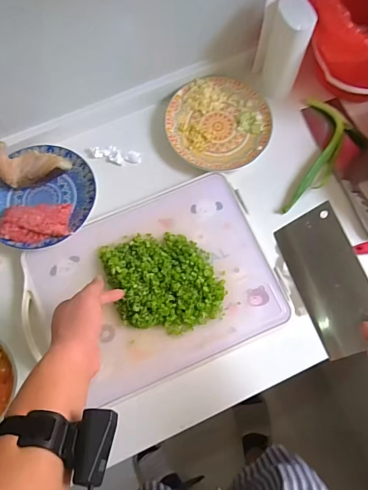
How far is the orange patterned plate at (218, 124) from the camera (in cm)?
75.7
